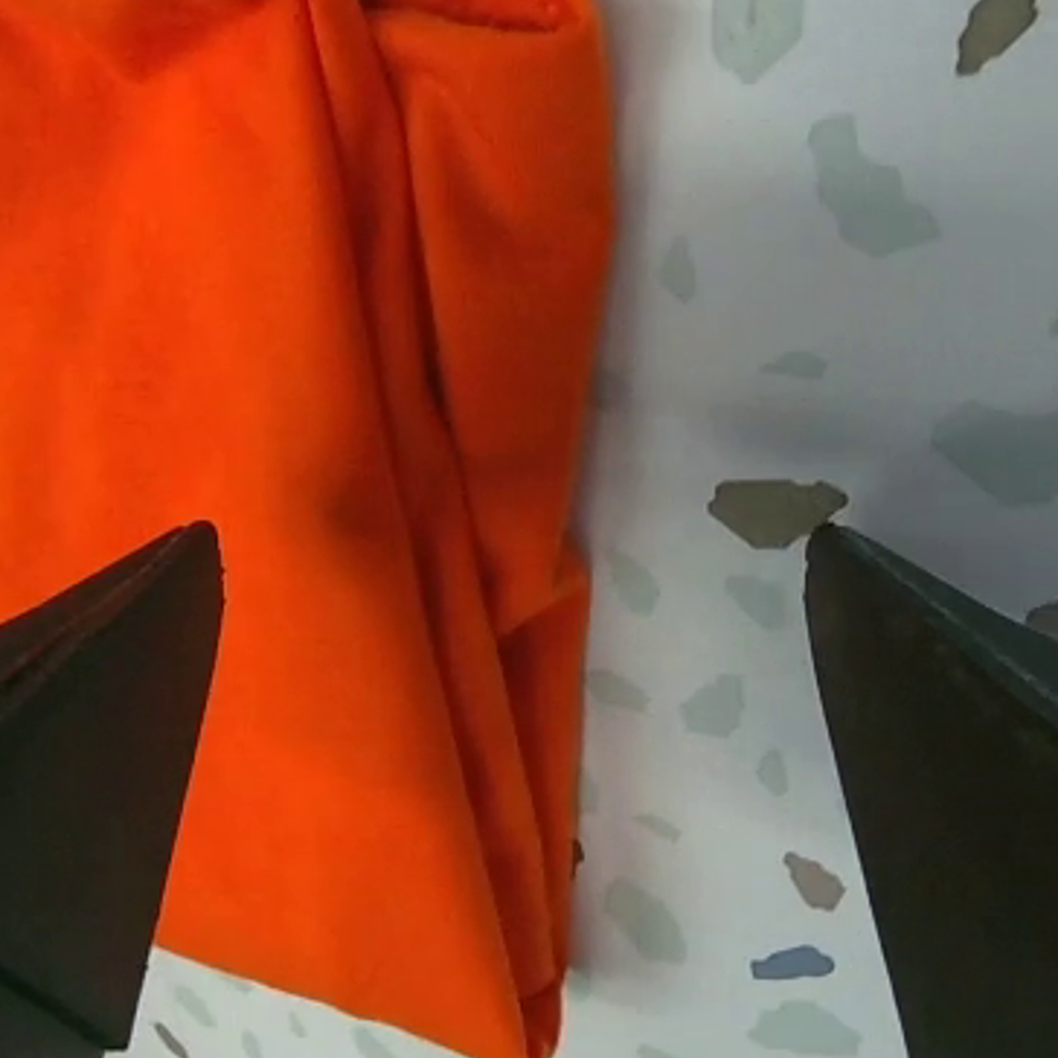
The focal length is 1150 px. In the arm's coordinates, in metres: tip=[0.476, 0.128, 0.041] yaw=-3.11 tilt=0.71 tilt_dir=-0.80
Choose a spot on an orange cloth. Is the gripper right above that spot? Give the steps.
Orange cloth: at (42, 222)
Going straight down, the gripper lands at: (574, 501)
Offset right in the picture ~ -0.087 m
Offset up in the picture ~ 0.034 m
Picture right, in the arm's axes = (cos(yaw), sin(yaw)) = (cos(-3.11), sin(-3.11)) = (-1.000, -0.032)
Picture up, in the arm's axes = (-sin(yaw), cos(yaw)) = (0.032, -1.000)
Move = offset right * picture right + offset up * picture up = -0.087 * (-1.000, -0.032) + 0.034 * (0.032, -1.000) = (0.088, -0.031) m
Target = tip + move = (0.476, 0.128) + (0.088, -0.031) = (0.564, 0.097) m
Length of the move = sqrt(0.088**2 + (-0.031)**2) = 0.093 m
Lined up (within 0.02 m)? 0.093 >= 0.02, so no
